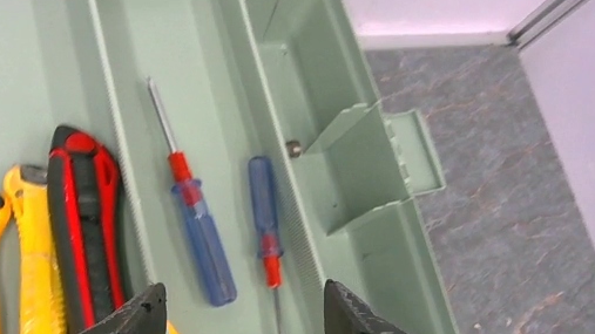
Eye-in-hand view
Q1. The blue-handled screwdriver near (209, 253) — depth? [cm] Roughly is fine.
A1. about 33 centimetres

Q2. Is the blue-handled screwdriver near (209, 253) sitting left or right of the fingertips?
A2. left

